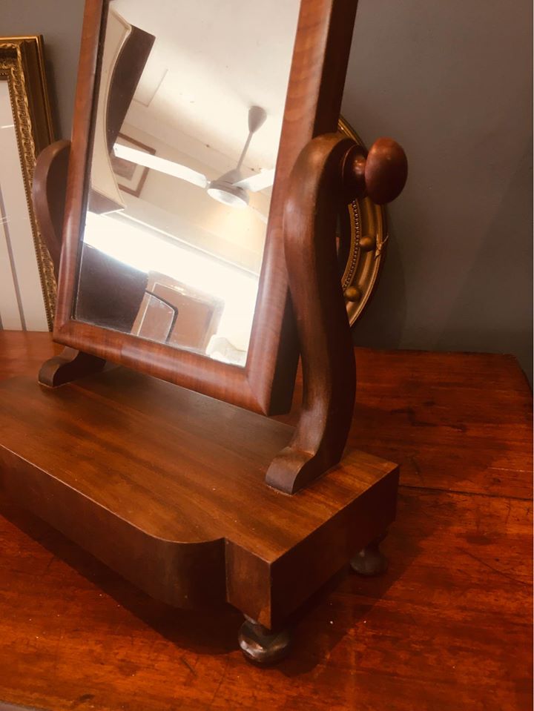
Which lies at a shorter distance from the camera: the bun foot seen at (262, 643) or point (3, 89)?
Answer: bun foot seen at (262, 643)
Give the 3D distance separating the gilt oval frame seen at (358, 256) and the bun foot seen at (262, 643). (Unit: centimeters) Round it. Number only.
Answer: 66
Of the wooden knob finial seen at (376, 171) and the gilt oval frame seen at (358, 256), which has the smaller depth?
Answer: wooden knob finial
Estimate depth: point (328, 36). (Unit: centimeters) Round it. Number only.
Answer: 61
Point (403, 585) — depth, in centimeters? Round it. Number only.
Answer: 66
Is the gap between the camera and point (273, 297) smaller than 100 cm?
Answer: Yes
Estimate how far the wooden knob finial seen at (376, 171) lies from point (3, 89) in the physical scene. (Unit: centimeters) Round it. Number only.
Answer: 90
